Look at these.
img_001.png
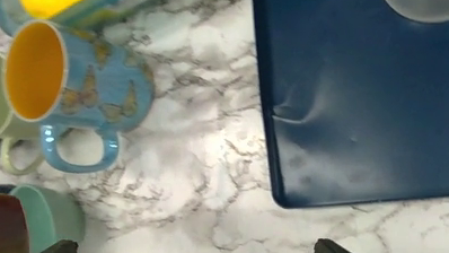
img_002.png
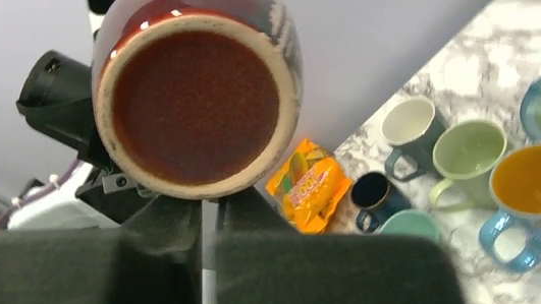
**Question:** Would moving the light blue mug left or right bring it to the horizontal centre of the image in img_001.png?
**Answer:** right

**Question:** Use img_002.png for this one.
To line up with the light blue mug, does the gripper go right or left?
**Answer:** right

